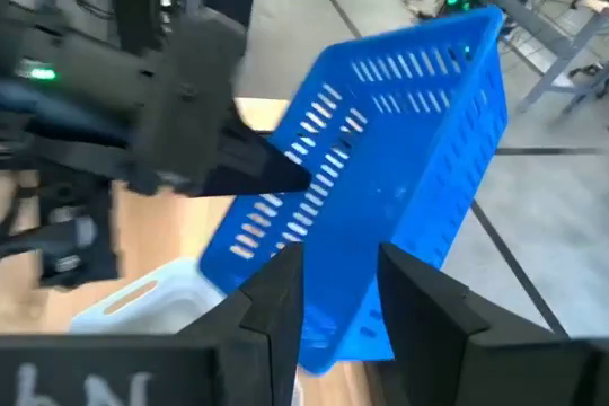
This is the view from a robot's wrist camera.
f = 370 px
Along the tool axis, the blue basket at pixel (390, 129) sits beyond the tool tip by 16.7 centimetres.
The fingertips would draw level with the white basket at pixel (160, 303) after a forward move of 25.0 centimetres.
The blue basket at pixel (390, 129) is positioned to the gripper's right.
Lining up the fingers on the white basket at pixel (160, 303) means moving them 17.8 centimetres to the left and 19.7 centimetres down.
